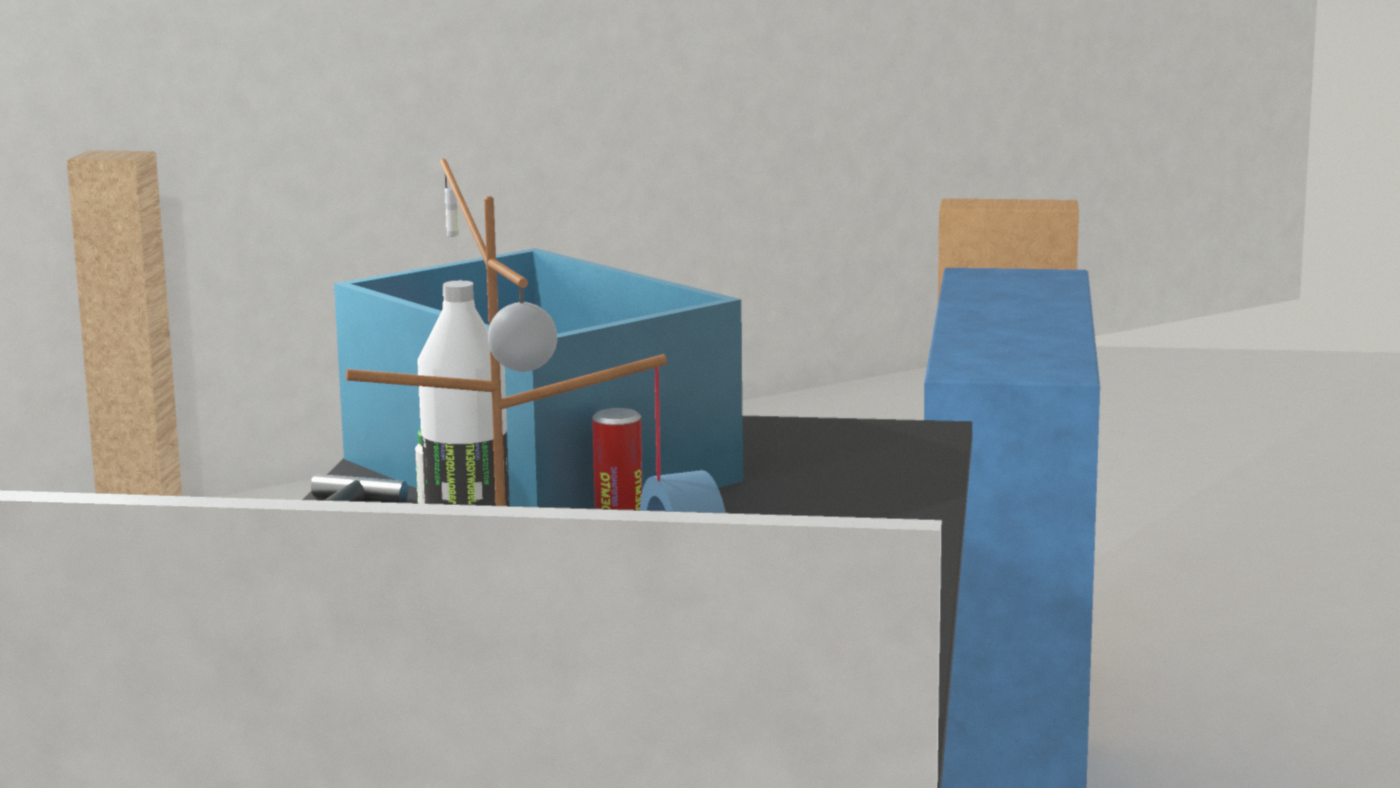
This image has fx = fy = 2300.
line length the spot at pixel (x=1339, y=405) to the spot at pixel (x=31, y=181) (m): 3.5
the ball at (x=522, y=337) camera range (m): 1.9
est. distance the ball at (x=522, y=337) to the battery at (x=451, y=213) (m): 0.3
